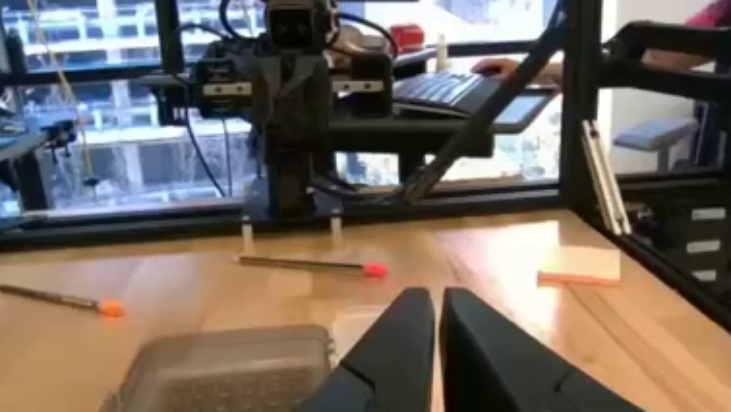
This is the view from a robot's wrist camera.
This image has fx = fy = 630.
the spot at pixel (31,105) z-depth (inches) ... 123
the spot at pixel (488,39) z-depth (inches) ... 131
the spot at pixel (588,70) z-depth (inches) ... 30
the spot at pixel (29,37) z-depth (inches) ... 121
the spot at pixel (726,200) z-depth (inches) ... 32
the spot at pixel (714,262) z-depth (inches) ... 33
